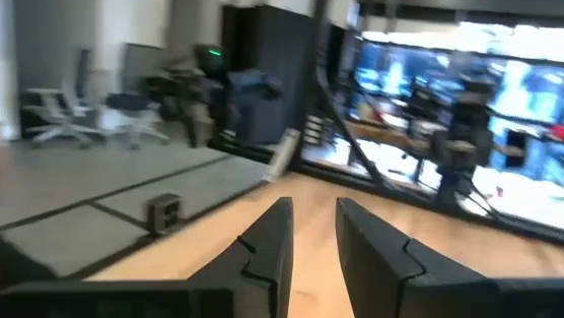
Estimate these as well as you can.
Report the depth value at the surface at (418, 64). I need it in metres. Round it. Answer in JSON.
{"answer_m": 3.76}
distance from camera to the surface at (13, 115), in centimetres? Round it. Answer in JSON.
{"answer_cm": 248}
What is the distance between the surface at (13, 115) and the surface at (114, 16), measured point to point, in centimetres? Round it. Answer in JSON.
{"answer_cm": 127}
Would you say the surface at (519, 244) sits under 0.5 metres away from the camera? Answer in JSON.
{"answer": false}
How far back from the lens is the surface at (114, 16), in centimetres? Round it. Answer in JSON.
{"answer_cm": 313}
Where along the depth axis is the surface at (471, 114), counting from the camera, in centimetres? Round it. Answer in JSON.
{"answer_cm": 53}
